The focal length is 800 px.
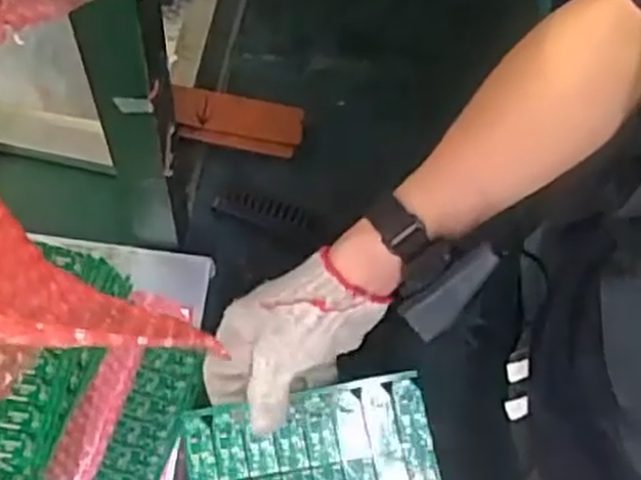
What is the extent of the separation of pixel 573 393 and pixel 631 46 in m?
0.254

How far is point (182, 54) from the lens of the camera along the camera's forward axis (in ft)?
2.598

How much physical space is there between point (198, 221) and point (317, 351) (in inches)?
9.90

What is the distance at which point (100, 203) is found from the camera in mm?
721

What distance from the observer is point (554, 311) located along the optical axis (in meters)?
0.592

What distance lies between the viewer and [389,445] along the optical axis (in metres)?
0.548

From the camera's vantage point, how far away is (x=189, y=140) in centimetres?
74.3

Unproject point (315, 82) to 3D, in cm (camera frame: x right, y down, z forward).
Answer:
(-0.6, -15.8, 79.6)

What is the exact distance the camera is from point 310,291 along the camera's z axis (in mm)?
510

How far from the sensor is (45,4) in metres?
0.303

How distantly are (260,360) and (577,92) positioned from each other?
25.1cm

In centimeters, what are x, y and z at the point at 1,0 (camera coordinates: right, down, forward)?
(-12.0, -9.0, 28.9)

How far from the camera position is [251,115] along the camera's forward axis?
0.750 meters

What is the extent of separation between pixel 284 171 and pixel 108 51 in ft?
1.062

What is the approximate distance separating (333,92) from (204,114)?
13.7 cm

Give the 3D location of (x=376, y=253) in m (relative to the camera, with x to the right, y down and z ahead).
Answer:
(0.034, 0.008, 0.512)

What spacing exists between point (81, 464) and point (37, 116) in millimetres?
323

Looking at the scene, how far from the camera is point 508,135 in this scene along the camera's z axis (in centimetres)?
49.0
